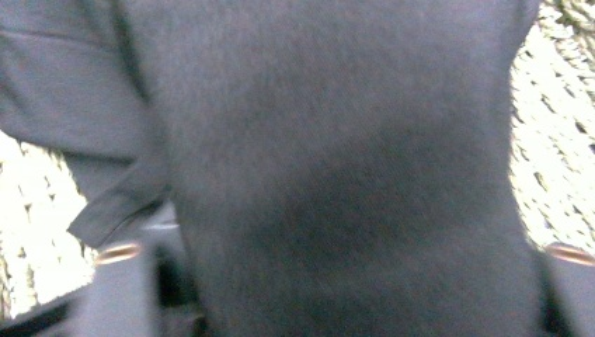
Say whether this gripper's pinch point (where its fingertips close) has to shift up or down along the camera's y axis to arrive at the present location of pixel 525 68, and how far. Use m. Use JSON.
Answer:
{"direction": "up", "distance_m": 0.054}

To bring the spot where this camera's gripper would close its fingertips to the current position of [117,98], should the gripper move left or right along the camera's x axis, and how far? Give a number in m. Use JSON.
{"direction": "left", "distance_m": 0.083}

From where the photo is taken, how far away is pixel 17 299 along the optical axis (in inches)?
4.69

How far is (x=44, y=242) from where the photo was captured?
0.405 feet

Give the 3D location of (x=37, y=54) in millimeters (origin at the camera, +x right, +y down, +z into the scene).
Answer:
(-106, -47, 123)

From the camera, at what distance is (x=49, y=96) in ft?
0.400

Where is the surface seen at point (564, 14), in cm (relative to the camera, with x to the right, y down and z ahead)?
(12.9, -7.4, 14.6)

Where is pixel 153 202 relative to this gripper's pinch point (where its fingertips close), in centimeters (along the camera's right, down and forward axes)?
(-6.3, 0.5, 0.0)

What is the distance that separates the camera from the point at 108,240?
112 mm

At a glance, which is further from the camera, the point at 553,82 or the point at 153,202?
the point at 553,82

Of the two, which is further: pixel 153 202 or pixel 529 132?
pixel 529 132

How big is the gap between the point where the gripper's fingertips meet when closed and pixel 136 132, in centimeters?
7.7

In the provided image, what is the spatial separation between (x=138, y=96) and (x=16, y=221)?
0.072 metres

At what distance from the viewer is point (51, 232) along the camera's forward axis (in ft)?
0.407

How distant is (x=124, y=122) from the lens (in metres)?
0.121

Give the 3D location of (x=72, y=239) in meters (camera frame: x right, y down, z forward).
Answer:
(-0.091, 0.028, 0.121)

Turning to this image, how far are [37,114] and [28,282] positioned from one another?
6.7 centimetres

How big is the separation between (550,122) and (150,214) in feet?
0.569

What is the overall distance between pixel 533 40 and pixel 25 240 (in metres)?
0.242

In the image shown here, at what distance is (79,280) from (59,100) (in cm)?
7.3

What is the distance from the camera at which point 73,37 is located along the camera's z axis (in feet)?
0.413

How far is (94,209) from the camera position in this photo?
0.375 ft

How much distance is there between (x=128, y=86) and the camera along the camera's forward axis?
0.125m

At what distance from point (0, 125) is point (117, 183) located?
0.055m
